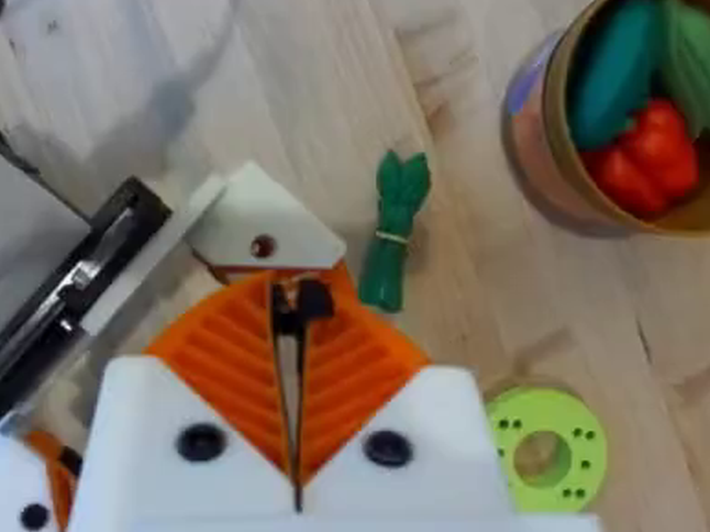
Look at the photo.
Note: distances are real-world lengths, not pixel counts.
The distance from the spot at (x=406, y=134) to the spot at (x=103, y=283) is 26 centimeters.
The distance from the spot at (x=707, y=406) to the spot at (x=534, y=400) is 13 centimeters.
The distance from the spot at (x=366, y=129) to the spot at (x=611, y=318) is 21 centimeters.
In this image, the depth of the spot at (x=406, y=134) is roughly 44 centimeters.
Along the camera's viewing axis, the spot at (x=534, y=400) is 44 centimeters out.
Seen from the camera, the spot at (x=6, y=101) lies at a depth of 39 centimeters.
